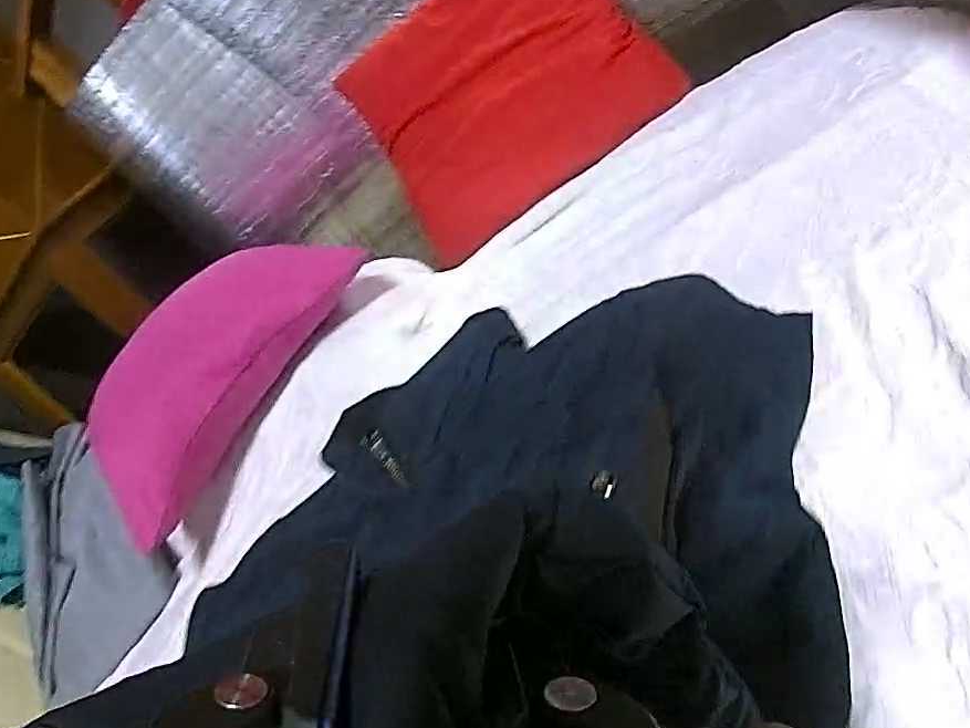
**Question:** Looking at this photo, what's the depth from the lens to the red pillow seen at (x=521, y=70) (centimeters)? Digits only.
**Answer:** 78.2

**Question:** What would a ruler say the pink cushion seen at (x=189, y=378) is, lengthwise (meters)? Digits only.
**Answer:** 0.348

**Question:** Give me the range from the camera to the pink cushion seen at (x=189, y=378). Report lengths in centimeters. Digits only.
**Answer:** 71.1

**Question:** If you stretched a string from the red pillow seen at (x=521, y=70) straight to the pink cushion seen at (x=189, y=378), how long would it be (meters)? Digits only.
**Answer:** 0.548

